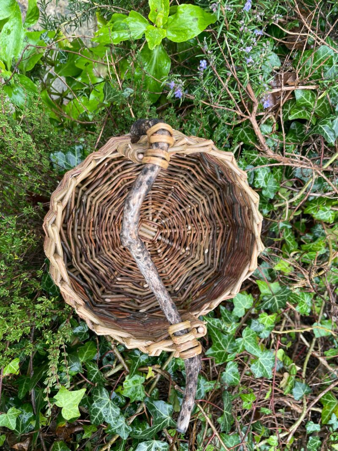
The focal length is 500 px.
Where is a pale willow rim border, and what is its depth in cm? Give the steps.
Location: (137, 157)
Edge pixels: (66, 302), (230, 154)
Span in the image = √((230 - 66)² + (302 - 154)²) = 221 px
True span ≈ 26.7 cm
Distance = focal length · true span / span in the image = 500 · 26.7 / 221 = 60.4 cm
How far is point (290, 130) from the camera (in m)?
0.79
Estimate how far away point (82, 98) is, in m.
0.80
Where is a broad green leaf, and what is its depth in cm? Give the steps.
Location: (153, 69)
Edge pixels: (151, 100), (156, 45)
Span in the image = √((156 - 151)² + (100 - 45)²) = 55 px
True span ≈ 8.1 cm
Distance = focal length · true span / span in the image = 500 · 8.1 / 55 = 73.6 cm
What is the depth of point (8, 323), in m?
0.63
